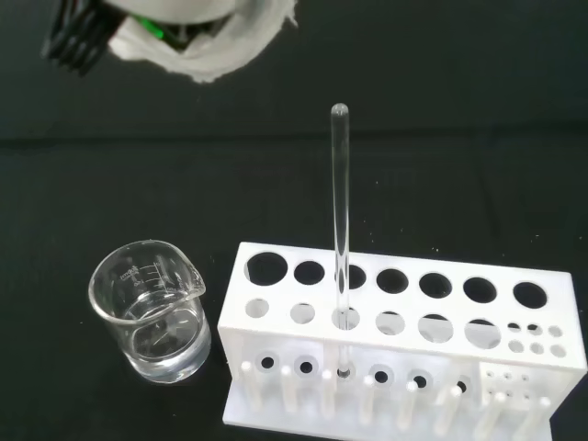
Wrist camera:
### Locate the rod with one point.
[341, 220]

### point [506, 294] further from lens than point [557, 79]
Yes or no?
No.

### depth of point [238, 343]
Approximately 379 mm.

